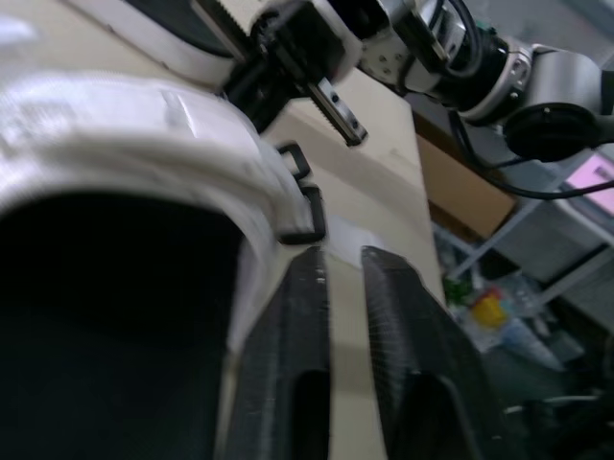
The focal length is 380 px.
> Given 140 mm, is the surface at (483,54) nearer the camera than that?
no
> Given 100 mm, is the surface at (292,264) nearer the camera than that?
yes
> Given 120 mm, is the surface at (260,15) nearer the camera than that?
no
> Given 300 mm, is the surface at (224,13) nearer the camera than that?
yes
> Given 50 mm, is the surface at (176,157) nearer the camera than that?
no
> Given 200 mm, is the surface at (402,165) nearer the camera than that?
no
